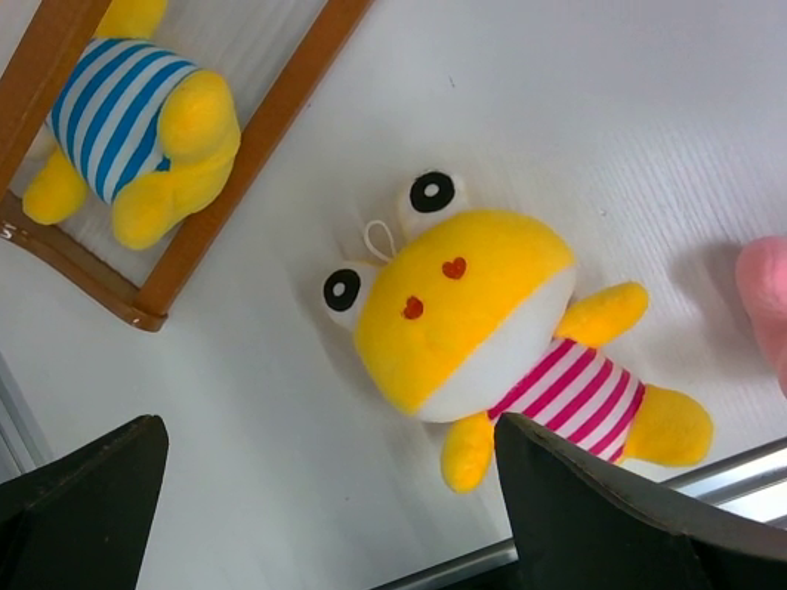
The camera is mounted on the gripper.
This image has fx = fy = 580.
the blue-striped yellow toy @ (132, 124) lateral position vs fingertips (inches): left by 3.7
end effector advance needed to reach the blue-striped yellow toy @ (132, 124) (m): 0.179
